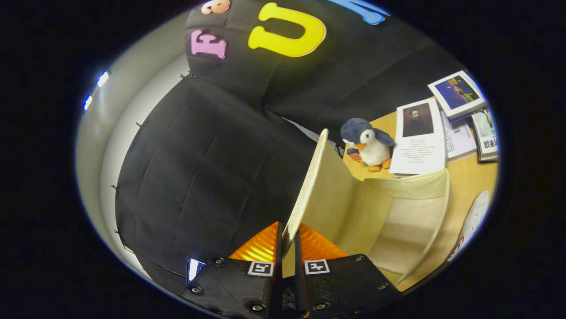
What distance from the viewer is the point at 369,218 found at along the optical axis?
0.267 meters

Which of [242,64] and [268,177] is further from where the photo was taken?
[268,177]

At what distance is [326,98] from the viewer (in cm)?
70.0

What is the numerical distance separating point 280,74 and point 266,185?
0.804m

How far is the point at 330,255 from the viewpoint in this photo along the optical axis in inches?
3.07

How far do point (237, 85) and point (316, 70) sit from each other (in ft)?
2.057

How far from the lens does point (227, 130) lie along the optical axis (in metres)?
0.950

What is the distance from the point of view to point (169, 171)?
785 millimetres

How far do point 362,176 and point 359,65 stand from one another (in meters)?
0.542

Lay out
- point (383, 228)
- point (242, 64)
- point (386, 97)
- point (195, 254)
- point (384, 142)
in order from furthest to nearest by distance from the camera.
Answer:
1. point (195, 254)
2. point (242, 64)
3. point (386, 97)
4. point (384, 142)
5. point (383, 228)

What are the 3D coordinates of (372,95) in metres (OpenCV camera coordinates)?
(0.400, -0.376, 0.522)

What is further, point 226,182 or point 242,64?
point 226,182

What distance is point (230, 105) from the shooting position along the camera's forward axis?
959 millimetres

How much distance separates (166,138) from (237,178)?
2.278ft

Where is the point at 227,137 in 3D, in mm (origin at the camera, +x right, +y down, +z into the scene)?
(-419, -223, 947)

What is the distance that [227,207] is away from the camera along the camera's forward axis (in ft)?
2.896

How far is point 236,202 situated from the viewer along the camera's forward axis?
90.5 cm

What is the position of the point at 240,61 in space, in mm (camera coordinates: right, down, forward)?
(-279, -710, 616)

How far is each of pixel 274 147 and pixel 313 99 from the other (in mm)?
466

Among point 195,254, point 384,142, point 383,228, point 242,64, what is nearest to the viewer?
point 383,228

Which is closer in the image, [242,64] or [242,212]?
[242,64]

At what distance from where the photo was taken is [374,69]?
1.235 feet

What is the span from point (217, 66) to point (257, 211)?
122.1 centimetres
